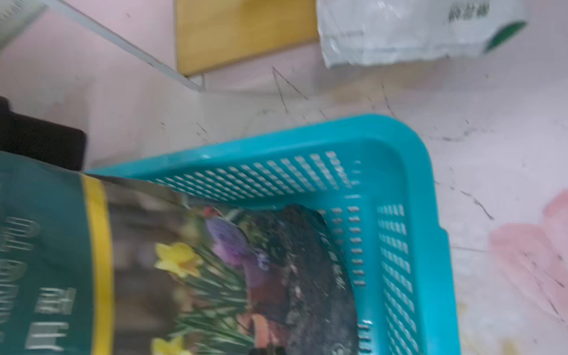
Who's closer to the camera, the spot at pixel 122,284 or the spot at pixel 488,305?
The spot at pixel 122,284
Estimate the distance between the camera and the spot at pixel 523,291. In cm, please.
22.0 cm
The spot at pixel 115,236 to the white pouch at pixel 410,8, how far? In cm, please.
23.0 cm
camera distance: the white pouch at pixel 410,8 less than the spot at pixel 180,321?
Nope
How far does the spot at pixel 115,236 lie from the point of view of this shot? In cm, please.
12.9 cm
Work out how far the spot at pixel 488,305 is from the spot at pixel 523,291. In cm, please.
2.5 cm
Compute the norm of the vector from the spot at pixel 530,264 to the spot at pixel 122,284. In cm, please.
27.5 cm
